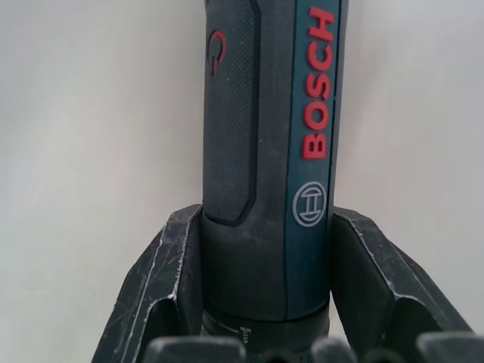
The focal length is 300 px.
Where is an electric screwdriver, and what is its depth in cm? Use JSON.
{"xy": [274, 54], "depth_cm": 6.5}
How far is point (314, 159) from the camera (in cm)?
7.0
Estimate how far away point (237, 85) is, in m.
0.069
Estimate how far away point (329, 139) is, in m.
0.072
